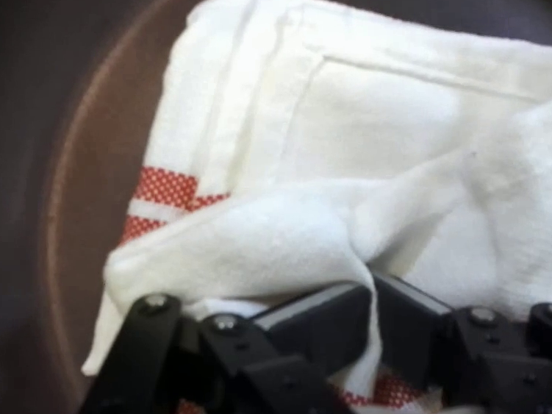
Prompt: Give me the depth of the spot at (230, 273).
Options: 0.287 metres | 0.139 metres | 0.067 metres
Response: 0.139 metres

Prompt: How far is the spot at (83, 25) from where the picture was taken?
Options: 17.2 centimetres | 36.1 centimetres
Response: 17.2 centimetres

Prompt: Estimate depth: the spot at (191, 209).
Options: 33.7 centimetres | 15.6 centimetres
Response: 15.6 centimetres

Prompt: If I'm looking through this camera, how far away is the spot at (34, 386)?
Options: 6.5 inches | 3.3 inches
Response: 6.5 inches

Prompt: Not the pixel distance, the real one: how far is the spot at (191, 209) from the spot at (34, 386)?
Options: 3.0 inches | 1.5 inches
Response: 3.0 inches

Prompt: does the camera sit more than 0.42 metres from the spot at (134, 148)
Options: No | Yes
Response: No

